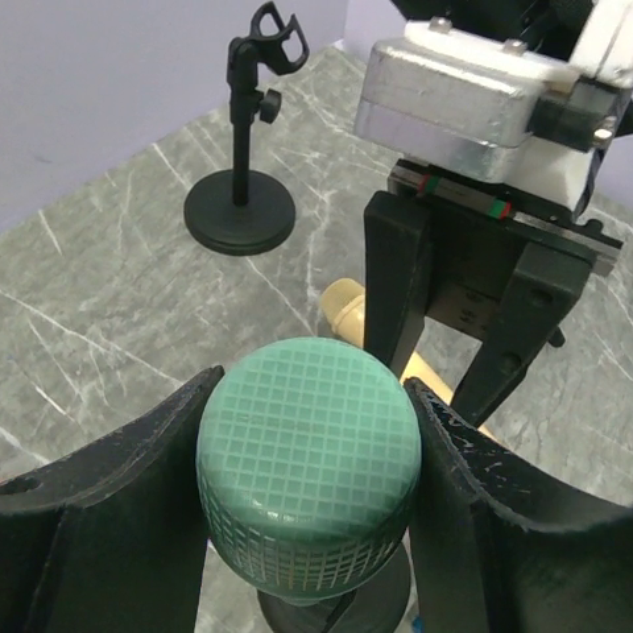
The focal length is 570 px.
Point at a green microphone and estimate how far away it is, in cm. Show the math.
Location: (306, 442)
Edge pixels: (197, 472), (418, 472)
Apparent size = 418 − 197 = 221 px
True size ≈ 3.6 cm
Depth = focal length × true size ÷ apparent size = 570 × 3.6 ÷ 221 = 9.3 cm
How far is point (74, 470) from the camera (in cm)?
8.4
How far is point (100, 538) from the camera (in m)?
0.068
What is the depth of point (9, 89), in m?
0.489
